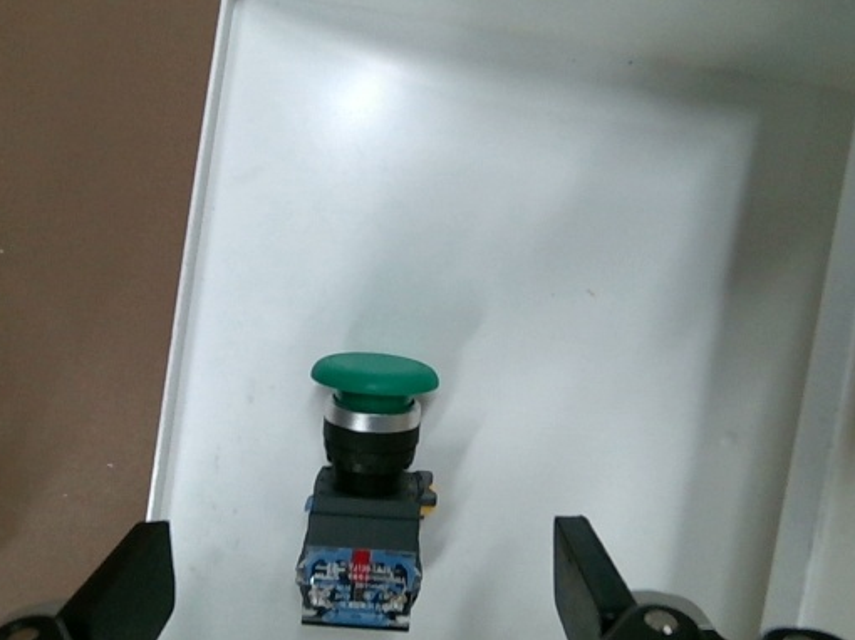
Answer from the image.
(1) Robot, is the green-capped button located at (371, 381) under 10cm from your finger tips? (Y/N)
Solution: Y.
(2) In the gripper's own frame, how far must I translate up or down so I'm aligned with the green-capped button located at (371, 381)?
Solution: Up: 3.4cm.
